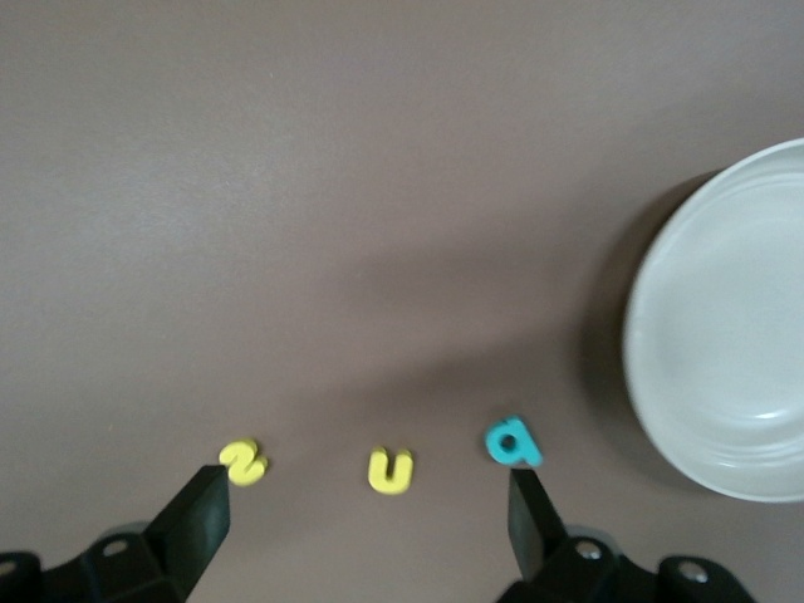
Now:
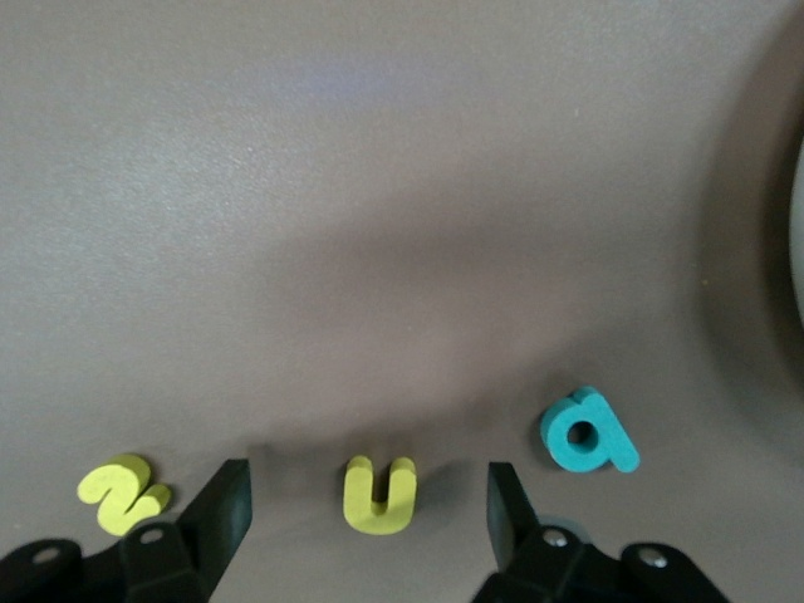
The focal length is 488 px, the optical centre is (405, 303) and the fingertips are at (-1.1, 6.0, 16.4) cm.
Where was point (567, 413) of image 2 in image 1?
[500, 429]
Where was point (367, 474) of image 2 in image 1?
[383, 456]
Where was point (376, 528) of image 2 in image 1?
[387, 488]
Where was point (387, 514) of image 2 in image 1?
[395, 481]
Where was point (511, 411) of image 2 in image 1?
[468, 425]
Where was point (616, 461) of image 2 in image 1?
[527, 459]
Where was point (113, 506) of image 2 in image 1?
[238, 467]
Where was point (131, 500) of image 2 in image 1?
[248, 464]
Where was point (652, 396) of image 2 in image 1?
[551, 422]
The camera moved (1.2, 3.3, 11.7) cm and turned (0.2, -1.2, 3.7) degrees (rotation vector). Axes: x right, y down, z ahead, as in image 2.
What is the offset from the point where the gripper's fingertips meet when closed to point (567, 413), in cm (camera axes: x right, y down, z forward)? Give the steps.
Match in image 1: (500, 429)
Lens distortion: small
Without the rotation = (500, 429) rotated by (-0.2, 1.2, -3.7) degrees = (519, 425)
Disparity in x = 519 − 567 = -48 px
Pixels from centre = 519 − 405 = 114 px
Depth = (focal length × move right − pixels from centre × move ahead) ÷ disparity = (488 × 1.2 − 114 × 11.7) ÷ (-48) = (585.6 − 1333.8) ÷ (-48) = -748.2 ÷ (-48) = 15.6 cm
Right of the camera = (x − centre x) × depth ÷ focal length = (567 − 405) × 15.6 ÷ 488 = 5.2 cm
Down from the camera = (y − centre y) × depth ÷ focal length = (413 − 303) × 15.6 ÷ 488 = 3.5 cm
From the fingertips = (right, down, depth) − fingertips = (5.2, 3.5, 15.6) − (-1.1, 6.0, 16.4) = (6.3, -2.5, -0.8) cm
Between the fingers? no
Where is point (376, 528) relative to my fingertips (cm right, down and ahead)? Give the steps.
Match in image 1: (387, 488)
Lens distortion: small
Without the rotation = (387, 488) rotated by (-0.2, 1.2, -3.7) degrees = (409, 490)
Disparity in y = 490 − 528 = -38 px
Pixels from centre = 490 − 303 = 187 px
Depth = (focal length × move down − pixels from centre × move ahead) ÷ disparity = (488 × 3.3 − 187 × 11.7) ÷ (-38) = (1610.4 − 2187.9) ÷ (-38) = -577.5 ÷ (-38) = 15.2 cm
Right of the camera = (x − centre x) × depth ÷ focal length = (376 − 405) × 15.2 ÷ 488 = -0.9 cm
Down from the camera = (y − centre y) × depth ÷ focal length = (528 − 303) × 15.2 ÷ 488 = 7.0 cm
From the fingertips = (right, down, depth) − fingertips = (-0.9, 7.0, 15.2) − (-1.1, 6.0, 16.4) = (0.2, 1.0, -1.2) cm
Between the fingers? maybe
